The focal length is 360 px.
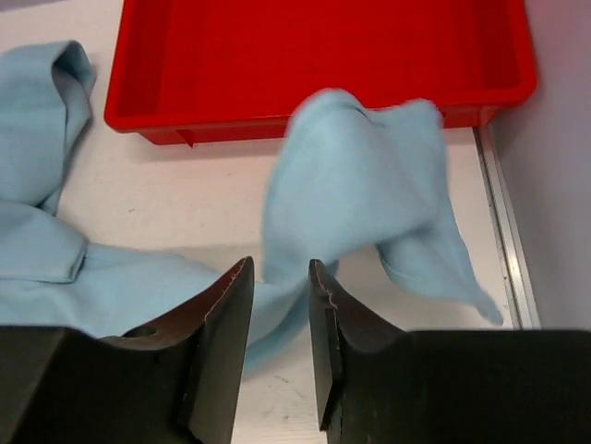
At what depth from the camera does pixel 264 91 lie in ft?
1.492

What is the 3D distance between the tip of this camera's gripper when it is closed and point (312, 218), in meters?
0.094

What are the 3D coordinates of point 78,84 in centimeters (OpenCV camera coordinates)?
(-29.6, -19.5, 48.9)

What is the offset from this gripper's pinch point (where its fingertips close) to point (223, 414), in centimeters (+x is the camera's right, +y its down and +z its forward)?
(-1.2, 3.0, -5.9)

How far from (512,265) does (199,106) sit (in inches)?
16.05

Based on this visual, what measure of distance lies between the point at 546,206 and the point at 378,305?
0.190m

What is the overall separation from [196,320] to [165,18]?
1.750 feet

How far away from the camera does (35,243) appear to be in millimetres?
430

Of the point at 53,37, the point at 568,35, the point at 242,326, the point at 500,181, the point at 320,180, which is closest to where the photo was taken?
the point at 242,326

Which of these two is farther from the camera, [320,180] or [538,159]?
[538,159]

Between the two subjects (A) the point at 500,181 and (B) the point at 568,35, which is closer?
(B) the point at 568,35

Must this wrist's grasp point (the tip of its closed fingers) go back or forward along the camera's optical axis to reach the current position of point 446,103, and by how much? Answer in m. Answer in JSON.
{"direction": "forward", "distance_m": 0.189}

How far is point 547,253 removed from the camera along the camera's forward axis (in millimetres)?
349

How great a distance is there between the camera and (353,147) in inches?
9.02

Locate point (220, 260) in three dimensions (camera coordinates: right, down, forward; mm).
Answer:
(-85, 37, 409)

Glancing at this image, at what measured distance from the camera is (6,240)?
43.2cm

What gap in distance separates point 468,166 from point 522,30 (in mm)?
136

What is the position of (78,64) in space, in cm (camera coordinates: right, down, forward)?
(-29.4, -22.0, 48.2)

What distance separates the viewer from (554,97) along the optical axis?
329 mm

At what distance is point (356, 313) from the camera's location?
0.292 feet

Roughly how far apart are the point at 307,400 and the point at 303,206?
219 millimetres

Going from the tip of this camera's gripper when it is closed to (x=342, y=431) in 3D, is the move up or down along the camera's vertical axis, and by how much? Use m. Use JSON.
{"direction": "down", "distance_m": 0.021}

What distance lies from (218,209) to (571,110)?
35.9cm

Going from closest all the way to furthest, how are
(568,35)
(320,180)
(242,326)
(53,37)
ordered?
(242,326)
(320,180)
(568,35)
(53,37)

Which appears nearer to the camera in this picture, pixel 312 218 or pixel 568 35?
pixel 312 218

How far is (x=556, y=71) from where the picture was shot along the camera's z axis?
32.6 centimetres

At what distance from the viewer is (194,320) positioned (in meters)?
0.083
